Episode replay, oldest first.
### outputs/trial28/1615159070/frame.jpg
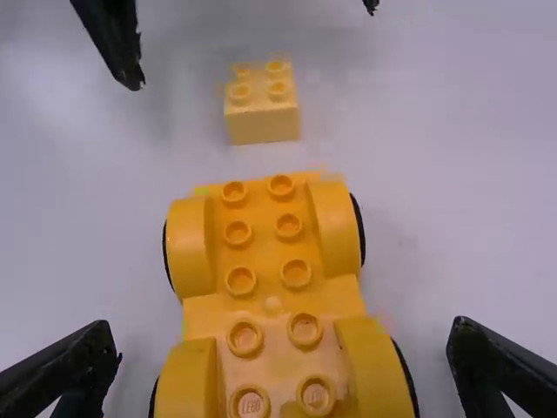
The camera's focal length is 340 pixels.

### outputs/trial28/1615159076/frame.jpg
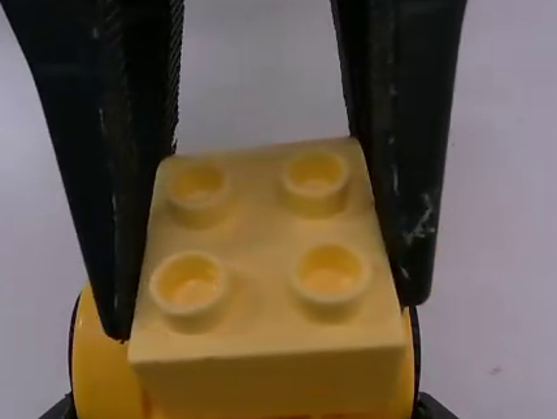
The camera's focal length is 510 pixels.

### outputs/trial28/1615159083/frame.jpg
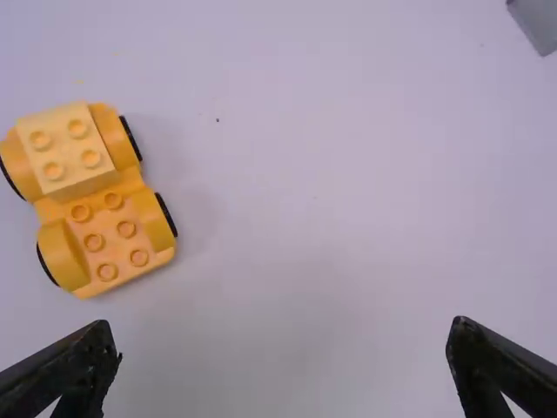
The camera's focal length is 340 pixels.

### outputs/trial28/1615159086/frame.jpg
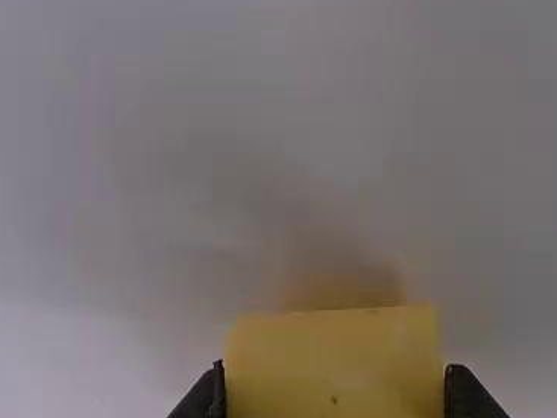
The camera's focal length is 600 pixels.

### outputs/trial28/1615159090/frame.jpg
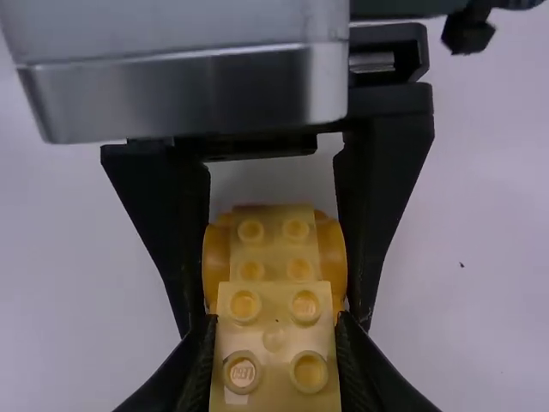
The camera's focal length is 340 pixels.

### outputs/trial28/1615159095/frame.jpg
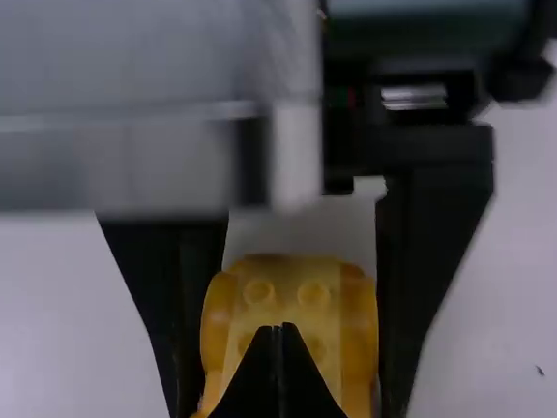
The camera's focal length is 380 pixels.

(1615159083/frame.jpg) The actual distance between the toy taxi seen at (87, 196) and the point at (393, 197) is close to 7.5 inches.
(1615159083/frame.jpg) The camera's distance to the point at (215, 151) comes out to 8.5 inches.
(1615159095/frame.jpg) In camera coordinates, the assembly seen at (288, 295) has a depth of 4.4 inches.
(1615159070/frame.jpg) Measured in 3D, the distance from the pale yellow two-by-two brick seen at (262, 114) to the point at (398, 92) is 3.1 inches.
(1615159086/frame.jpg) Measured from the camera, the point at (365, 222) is 3.6 inches away.
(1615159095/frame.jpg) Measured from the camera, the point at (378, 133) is 3.4 inches away.
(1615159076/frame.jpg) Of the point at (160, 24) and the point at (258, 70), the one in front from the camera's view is the point at (160, 24).
